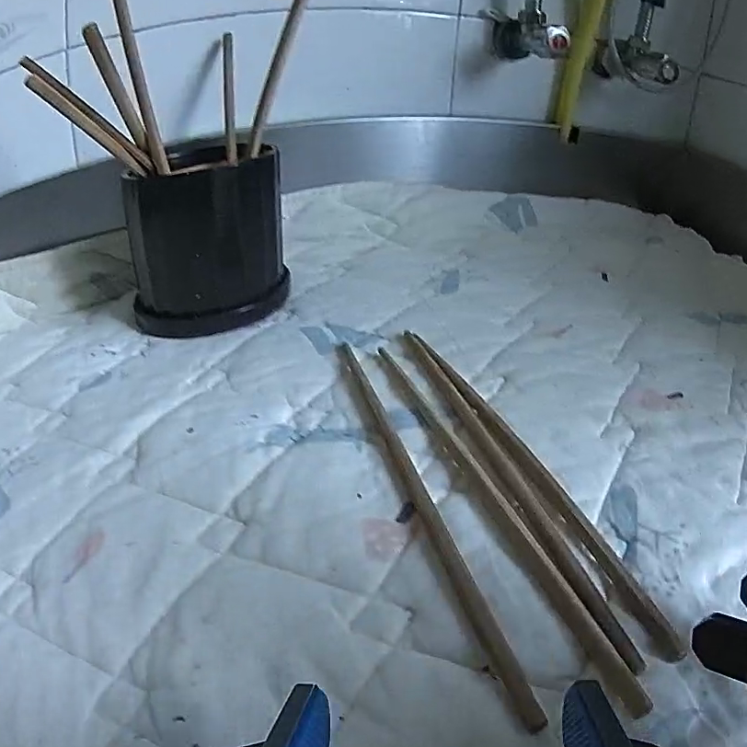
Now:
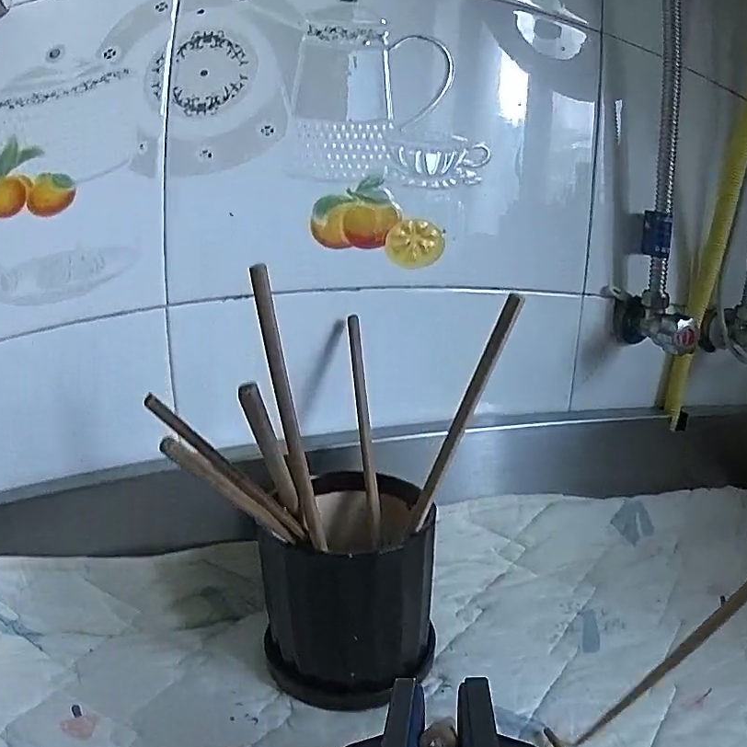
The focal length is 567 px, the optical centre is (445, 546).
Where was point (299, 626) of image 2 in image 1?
[153, 258]
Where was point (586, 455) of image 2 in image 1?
[466, 153]
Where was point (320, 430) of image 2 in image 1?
[200, 133]
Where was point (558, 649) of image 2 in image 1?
[415, 291]
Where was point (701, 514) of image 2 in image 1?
[594, 218]
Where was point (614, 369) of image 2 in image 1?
[497, 83]
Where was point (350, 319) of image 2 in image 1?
[225, 37]
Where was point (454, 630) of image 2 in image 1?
[315, 282]
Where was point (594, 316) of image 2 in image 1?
[472, 35]
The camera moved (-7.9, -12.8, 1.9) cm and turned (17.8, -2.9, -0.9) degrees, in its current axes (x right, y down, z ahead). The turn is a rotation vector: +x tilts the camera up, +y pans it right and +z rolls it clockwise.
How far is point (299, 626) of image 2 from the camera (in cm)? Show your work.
Same point in image 1: (153, 258)
Lens distortion: too large to triangulate
Estimated depth: about 31.0 cm
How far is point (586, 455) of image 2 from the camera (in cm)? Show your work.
Same point in image 1: (466, 153)
Lens distortion: too large to triangulate
Estimated depth: about 48.8 cm
